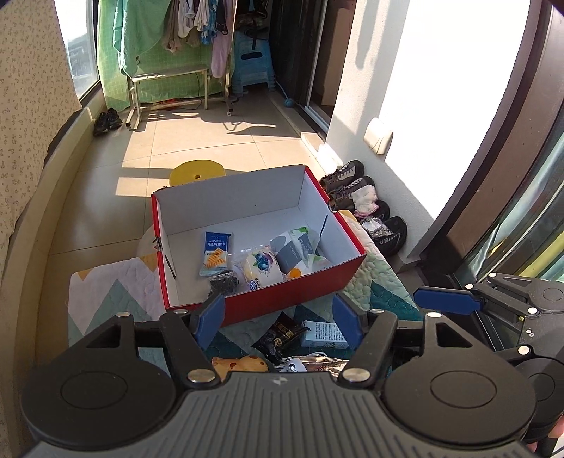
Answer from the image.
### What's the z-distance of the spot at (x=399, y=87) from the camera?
The camera is 717mm from the spot at (x=399, y=87).

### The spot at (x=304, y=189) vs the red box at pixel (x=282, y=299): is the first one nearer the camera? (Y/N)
N

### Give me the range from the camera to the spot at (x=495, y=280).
Looks like 150mm.

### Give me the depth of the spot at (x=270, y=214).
528mm or so.

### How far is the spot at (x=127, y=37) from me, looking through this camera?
Around 988mm.

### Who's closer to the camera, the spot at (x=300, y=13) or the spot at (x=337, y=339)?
That's the spot at (x=337, y=339).

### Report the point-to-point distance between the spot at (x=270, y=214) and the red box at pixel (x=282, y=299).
I'd say 212mm.

